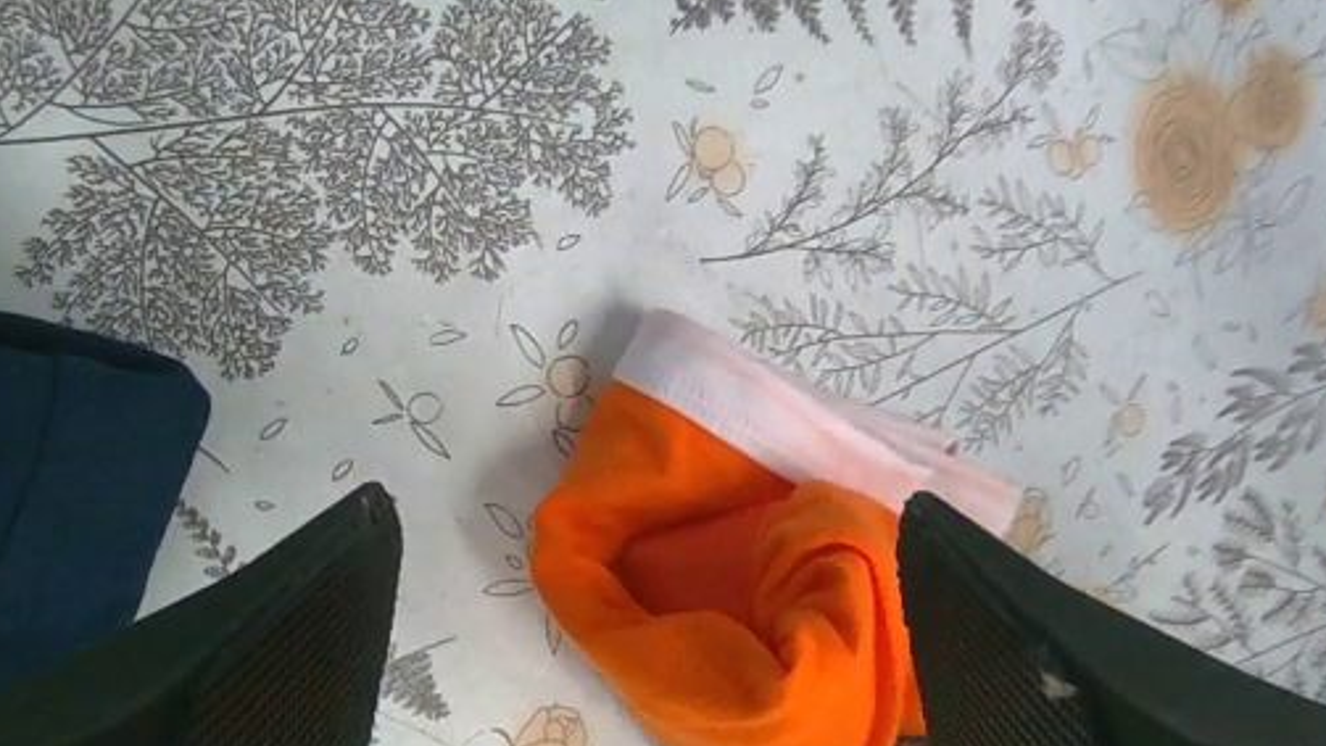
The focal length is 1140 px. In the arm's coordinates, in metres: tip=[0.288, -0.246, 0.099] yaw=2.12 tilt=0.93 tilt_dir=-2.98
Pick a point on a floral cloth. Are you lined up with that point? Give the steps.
Floral cloth: at (264, 64)
Going straight down, the gripper lands at: (450, 444)
Error right in the picture: about -0.036 m
Error up in the picture: about 0.073 m
Picture right, in the arm's axes = (cos(yaw), sin(yaw)) = (cos(2.12), sin(2.12)) = (-0.522, 0.853)
Picture up, in the arm's axes = (-sin(yaw), cos(yaw)) = (-0.853, -0.522)
Move = error right * picture right + error up * picture up = -0.036 * (-0.522, 0.853) + 0.073 * (-0.853, -0.522) = (-0.043, -0.069) m
Target = tip + move = (0.288, -0.246) + (-0.043, -0.069) = (0.245, -0.315) m
Distance to move = sqrt((-0.043)^2 + (-0.069)^2) = 0.081 m
Lined up (within 0.02 m)? 0.081 >= 0.02, so no
